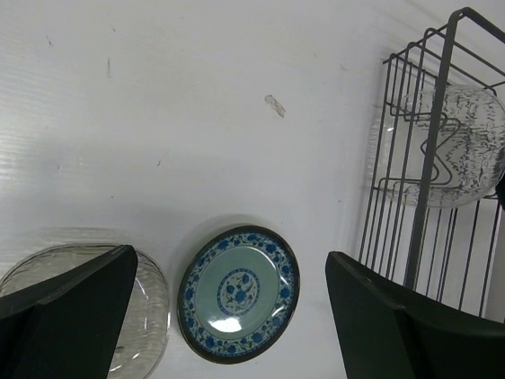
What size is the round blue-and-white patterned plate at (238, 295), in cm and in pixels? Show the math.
True span ≈ 15.0 cm
Opposite edges: (206, 358), (270, 230)
Span in pixels = √((270 - 206)² + (358 - 230)²) = 143 px
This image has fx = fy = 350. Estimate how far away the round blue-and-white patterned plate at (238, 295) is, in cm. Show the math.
Depth = focal length · true span / span in pixels = 350 · 15.0 / 143 = 36.7 cm
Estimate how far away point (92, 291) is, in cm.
10.9
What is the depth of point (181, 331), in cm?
34.8
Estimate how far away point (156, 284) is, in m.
0.339
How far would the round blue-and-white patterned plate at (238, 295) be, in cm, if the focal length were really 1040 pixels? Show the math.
Depth = focal length · true span / span in pixels = 1040 · 15.0 / 143 = 109.1 cm
